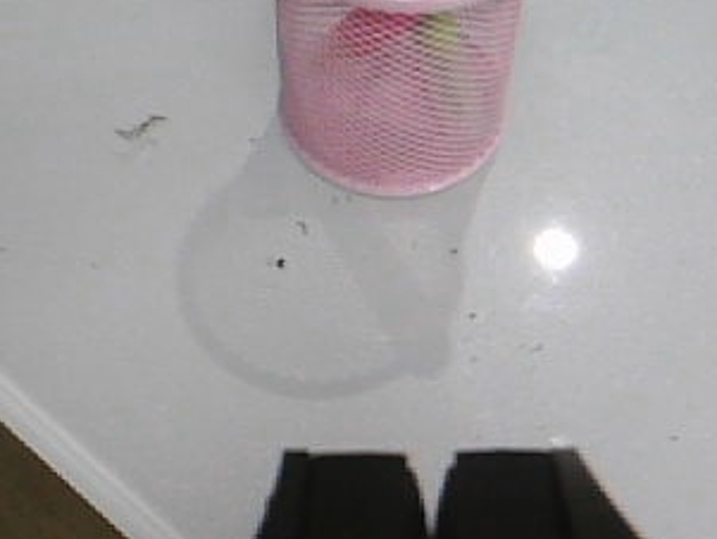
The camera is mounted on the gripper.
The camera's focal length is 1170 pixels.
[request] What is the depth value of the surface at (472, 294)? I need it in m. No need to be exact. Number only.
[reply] 0.39
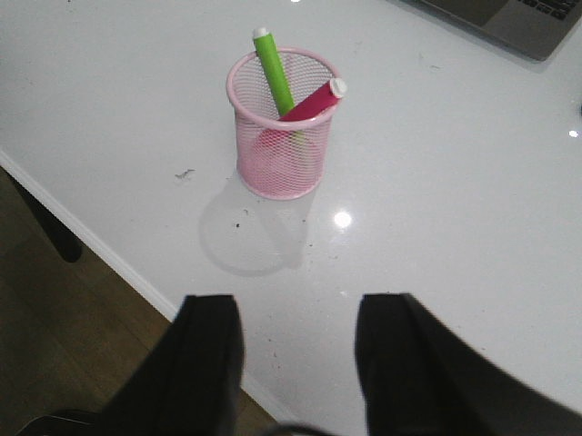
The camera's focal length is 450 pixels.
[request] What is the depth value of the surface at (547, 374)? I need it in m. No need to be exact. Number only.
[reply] 0.33
